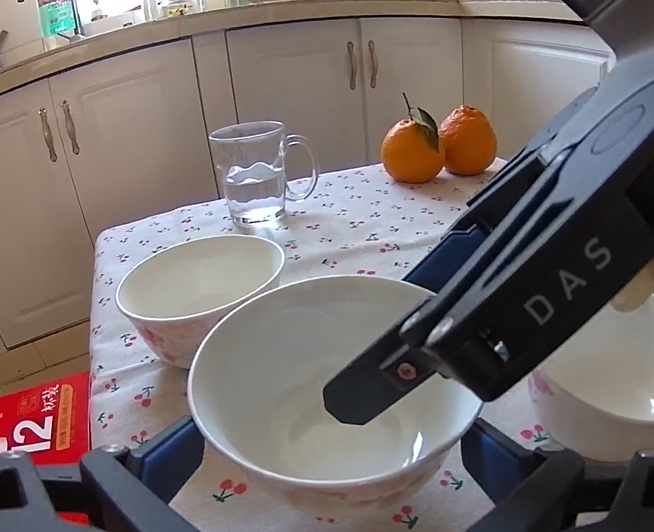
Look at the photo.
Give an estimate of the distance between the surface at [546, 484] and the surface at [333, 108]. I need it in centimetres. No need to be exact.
127 centimetres.
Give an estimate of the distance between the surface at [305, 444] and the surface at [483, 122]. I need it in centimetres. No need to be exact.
50 centimetres.
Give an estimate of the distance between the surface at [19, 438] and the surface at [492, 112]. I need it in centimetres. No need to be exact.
142 centimetres.
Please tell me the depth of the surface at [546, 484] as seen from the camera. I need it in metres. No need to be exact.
0.07 metres.
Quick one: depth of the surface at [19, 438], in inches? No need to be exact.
10 inches.
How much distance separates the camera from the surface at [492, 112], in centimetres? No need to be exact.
132 centimetres.
